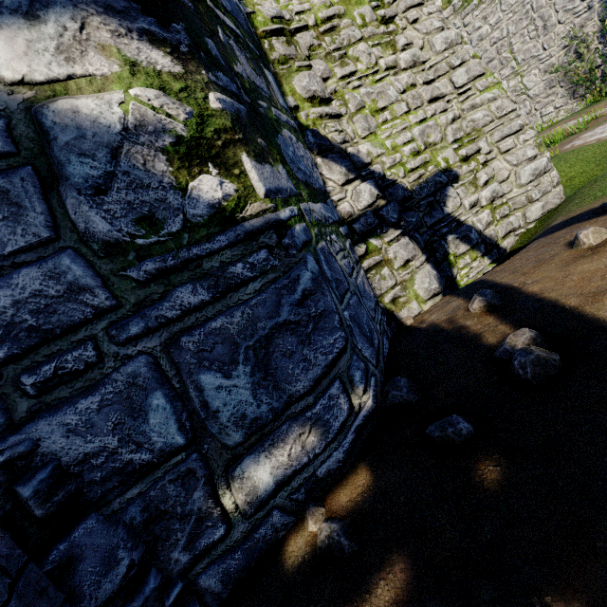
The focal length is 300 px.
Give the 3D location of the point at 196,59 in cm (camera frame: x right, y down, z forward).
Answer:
(-68, -155, 192)

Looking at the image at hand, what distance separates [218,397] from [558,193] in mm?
7762

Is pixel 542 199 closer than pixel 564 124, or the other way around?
pixel 542 199

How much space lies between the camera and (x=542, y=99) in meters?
16.9

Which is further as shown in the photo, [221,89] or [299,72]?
[299,72]

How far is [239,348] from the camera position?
184 centimetres

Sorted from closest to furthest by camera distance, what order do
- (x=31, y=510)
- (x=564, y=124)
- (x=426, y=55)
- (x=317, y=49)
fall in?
(x=31, y=510) → (x=317, y=49) → (x=426, y=55) → (x=564, y=124)

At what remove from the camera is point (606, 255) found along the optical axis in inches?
113

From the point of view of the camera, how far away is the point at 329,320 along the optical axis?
233cm

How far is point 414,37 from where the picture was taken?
5926 millimetres

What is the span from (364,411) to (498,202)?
18.9ft

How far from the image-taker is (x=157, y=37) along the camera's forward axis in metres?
1.76

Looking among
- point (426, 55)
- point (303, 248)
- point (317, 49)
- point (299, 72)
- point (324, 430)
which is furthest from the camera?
point (426, 55)

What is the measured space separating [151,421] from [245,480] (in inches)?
26.7

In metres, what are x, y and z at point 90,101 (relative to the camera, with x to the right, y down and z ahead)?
(-1.07, -1.01, 1.52)

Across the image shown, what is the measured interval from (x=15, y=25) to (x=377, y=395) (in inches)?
125

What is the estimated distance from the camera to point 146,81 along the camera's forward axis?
1.65 metres

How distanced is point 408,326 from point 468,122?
462cm

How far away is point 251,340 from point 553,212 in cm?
687

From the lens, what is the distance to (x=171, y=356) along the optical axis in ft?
5.51

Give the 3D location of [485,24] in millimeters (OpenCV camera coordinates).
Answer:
(10286, -15818, 17188)

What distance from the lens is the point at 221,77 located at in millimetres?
2184

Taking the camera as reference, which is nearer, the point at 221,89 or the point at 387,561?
the point at 387,561
